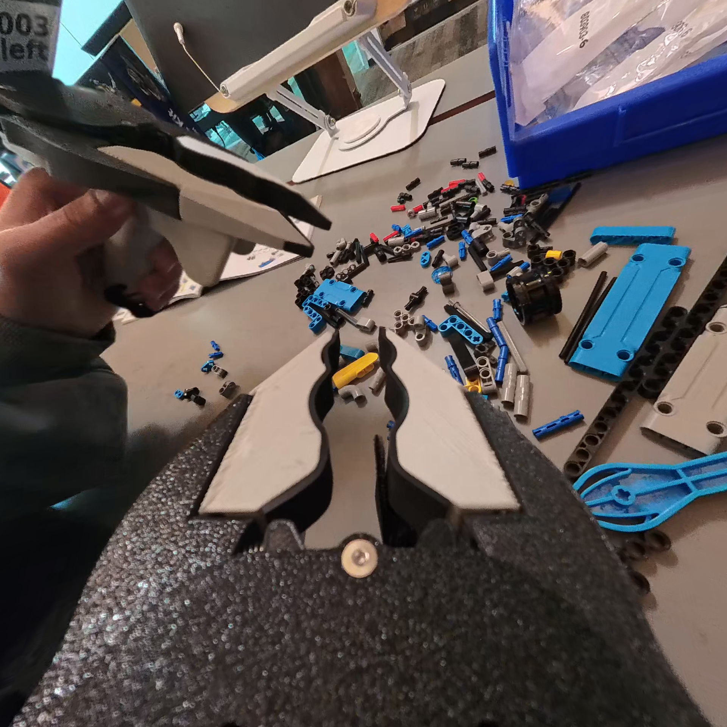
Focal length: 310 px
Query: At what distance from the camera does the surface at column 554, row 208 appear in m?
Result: Approximately 0.228 metres
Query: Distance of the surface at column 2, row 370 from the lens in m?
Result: Approximately 0.189 metres
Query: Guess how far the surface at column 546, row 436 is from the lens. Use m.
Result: Approximately 0.156 metres
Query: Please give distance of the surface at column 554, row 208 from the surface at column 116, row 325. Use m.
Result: Approximately 0.637 metres
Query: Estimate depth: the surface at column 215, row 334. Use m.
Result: Approximately 0.359 metres
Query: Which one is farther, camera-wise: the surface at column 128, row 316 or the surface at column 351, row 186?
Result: The surface at column 128, row 316
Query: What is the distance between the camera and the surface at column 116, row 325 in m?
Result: Approximately 0.520 metres
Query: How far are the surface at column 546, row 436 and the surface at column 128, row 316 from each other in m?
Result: Approximately 0.611 metres
